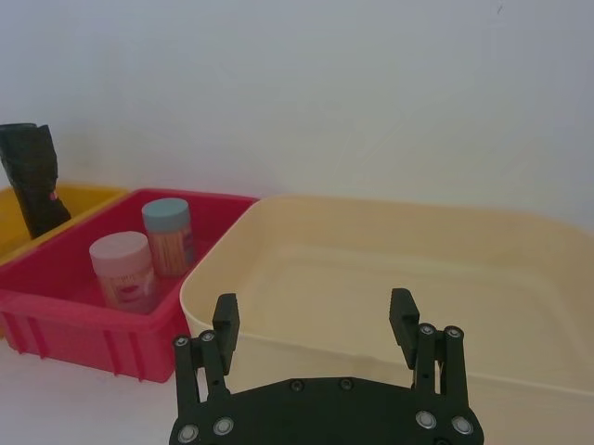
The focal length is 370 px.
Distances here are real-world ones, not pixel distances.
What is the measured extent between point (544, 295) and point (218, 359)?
38.3cm

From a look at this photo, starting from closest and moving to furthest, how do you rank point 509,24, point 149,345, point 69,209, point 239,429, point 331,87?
point 239,429 < point 149,345 < point 509,24 < point 331,87 < point 69,209

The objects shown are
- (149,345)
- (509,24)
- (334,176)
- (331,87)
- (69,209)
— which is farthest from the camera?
(69,209)

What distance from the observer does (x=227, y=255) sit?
1.133 feet

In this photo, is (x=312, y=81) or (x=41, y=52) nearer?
(x=312, y=81)

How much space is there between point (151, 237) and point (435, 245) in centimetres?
32.6

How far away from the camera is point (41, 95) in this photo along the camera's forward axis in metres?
0.49

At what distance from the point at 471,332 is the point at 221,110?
0.37 m

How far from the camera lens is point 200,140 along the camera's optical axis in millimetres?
471

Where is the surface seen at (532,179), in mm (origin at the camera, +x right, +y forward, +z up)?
(250, 387, 46)

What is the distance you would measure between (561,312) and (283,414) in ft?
1.22

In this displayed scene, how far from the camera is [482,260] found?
1.398 feet

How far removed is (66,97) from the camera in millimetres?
484

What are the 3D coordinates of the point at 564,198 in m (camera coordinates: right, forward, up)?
(0.284, 0.386, 0.026)

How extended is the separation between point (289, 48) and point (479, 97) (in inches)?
8.06

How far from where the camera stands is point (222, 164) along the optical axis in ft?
1.57

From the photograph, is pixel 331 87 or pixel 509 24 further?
pixel 331 87

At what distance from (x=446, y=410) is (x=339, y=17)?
1.220 ft

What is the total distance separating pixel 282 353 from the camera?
205 millimetres

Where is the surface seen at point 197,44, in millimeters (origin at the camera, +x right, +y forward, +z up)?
(-117, 417, 205)

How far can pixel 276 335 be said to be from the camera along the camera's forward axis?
34.4 cm

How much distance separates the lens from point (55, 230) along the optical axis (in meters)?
0.37
